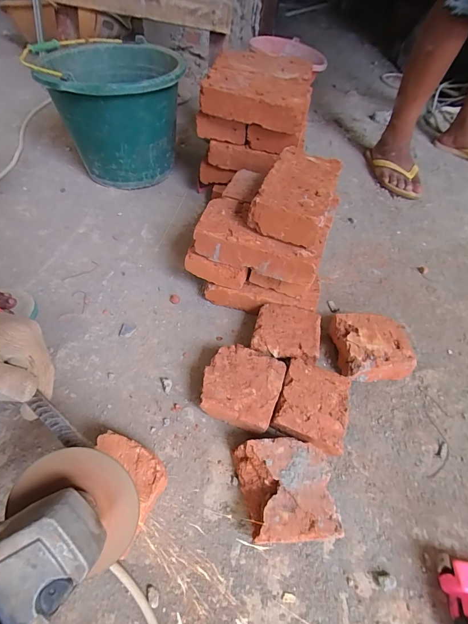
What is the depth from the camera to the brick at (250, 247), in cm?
51.9
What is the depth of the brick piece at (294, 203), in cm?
51.0
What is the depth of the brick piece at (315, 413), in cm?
46.0
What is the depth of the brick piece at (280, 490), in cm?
39.3
